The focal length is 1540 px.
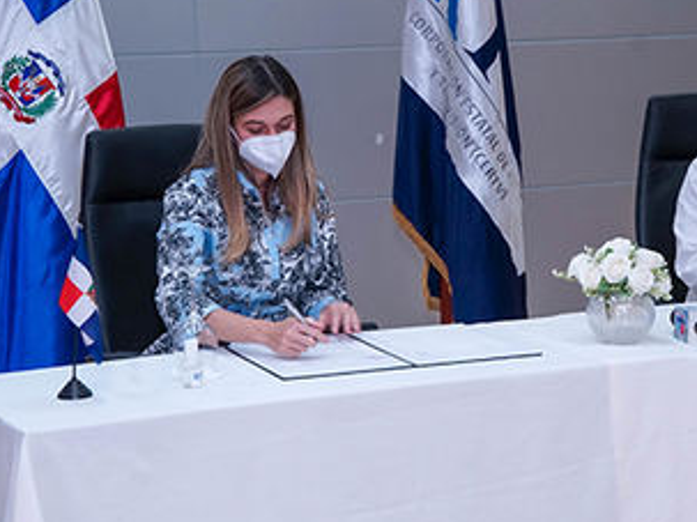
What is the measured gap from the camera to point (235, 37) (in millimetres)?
5384

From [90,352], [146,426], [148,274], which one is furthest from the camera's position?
[90,352]

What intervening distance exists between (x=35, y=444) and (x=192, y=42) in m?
3.17

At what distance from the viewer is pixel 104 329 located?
3471mm

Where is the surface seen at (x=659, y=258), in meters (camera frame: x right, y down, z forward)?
(0.58, 0.00, 2.85)

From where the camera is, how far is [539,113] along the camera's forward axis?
572 cm

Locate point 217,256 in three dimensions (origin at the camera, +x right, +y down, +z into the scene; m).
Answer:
(-0.26, -0.01, 3.15)

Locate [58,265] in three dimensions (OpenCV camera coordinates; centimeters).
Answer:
(-81, 1, 441)

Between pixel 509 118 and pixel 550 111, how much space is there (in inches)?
41.0

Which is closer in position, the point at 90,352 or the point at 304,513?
the point at 304,513

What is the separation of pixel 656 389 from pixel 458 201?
2.02 meters

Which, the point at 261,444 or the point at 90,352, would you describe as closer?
the point at 261,444

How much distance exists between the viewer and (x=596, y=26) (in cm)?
574

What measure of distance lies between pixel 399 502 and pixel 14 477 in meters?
0.62

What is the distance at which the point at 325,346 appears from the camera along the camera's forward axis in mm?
2915

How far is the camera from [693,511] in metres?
2.72

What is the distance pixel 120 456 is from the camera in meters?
2.37

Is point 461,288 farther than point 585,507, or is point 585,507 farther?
point 461,288

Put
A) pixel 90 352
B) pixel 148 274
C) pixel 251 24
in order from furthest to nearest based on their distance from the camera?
pixel 251 24, pixel 90 352, pixel 148 274

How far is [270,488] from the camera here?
96.7 inches

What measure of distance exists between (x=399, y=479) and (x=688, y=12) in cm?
373

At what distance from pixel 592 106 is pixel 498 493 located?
3399 mm

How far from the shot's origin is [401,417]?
8.34ft
